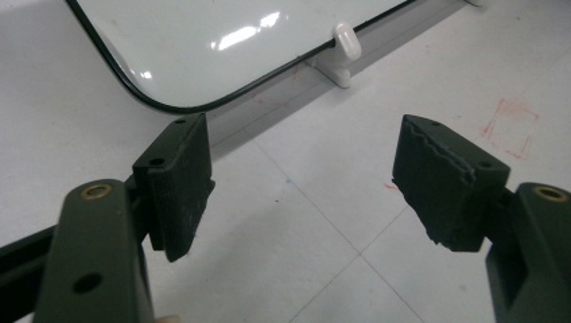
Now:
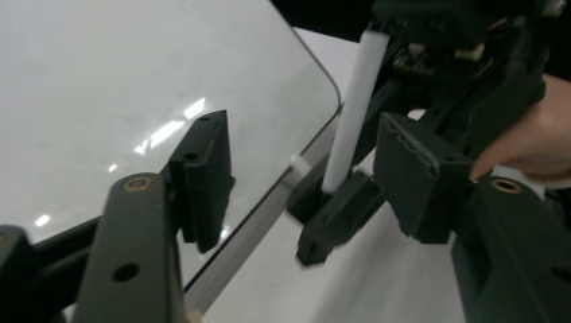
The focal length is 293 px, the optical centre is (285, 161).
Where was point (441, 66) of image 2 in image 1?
out of view
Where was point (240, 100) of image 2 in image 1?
out of view
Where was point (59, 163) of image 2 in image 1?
out of view
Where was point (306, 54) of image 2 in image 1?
out of view
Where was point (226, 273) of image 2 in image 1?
[400, 40]
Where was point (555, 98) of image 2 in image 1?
out of view
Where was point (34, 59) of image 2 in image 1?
out of view
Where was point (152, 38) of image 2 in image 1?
out of view
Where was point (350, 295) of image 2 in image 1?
[524, 83]
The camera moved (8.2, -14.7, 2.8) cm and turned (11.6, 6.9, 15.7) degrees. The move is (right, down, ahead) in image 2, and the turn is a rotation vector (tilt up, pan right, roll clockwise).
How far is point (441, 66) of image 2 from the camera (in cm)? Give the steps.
Match in image 1: out of view, so can't triangulate
Depth ≈ 13.2 cm
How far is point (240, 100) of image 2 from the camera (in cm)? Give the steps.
Match in image 1: out of view, so can't triangulate
Depth ≈ 24.2 cm
